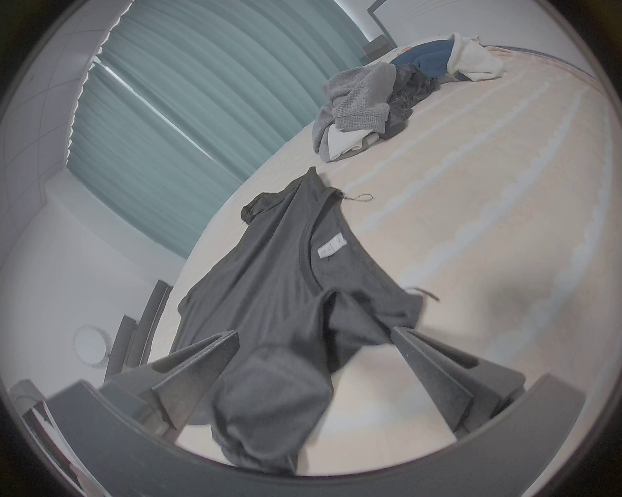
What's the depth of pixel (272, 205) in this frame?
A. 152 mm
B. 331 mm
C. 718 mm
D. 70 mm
B
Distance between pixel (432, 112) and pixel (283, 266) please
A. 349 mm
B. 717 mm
A
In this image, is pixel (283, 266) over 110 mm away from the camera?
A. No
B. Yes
B
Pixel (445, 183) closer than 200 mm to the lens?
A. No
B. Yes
B
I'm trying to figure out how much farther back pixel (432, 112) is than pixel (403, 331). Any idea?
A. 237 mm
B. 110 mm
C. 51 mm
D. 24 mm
B
